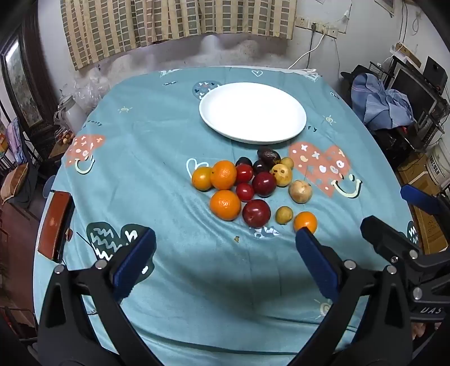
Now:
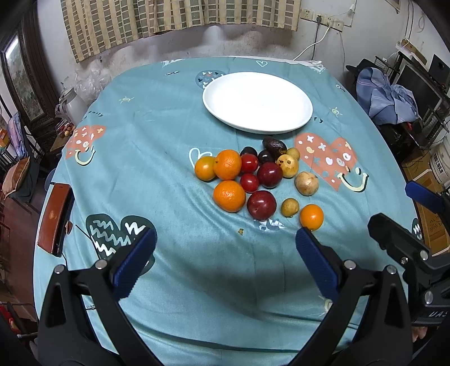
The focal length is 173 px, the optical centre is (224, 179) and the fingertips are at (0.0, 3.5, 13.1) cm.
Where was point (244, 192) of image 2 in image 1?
[239, 201]
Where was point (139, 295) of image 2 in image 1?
[140, 301]
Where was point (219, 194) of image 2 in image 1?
[215, 203]
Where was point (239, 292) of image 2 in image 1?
[237, 297]
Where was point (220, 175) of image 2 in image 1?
[216, 185]
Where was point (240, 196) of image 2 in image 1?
[235, 204]
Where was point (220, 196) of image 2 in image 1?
[217, 205]
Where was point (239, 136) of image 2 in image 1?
[235, 146]
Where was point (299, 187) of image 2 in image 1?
[293, 195]
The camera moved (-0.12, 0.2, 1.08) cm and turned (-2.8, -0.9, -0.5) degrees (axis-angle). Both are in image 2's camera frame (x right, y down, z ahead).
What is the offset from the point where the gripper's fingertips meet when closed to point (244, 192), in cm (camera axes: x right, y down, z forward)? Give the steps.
Same point in image 1: (239, 201)
Lens distortion: small
Corrected for the turn = (239, 201) rotated by (2.8, 0.9, 0.5) degrees = (242, 193)
Shift in x = 242 − 244 = -2 px, too small to triangulate
Depth ≈ 23.8 cm
Right of the camera = (x − centre x) × depth ÷ focal length = (244 − 224) × 23.8 ÷ 173 = 2.8 cm
Down from the camera = (y − centre y) × depth ÷ focal length = (192 − 179) × 23.8 ÷ 173 = 1.8 cm
Offset = (right, down, depth) − fingertips = (2.8, 1.8, 23.8) − (0.0, 3.5, 13.1) = (2.8, -1.7, 10.7) cm
Would closing now pinch that exact spot? no
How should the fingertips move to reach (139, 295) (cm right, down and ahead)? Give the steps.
Same point in image 1: (140, 301)
Lens distortion: too large to triangulate
Depth ≈ 17.9 cm
Right of the camera ≈ -11.9 cm
Down from the camera ≈ 16.2 cm
Offset = (right, down, depth) − fingertips = (-11.9, 16.2, 17.9) − (0.0, 3.5, 13.1) = (-11.9, 12.7, 4.8) cm
Would closing now pinch that exact spot? no
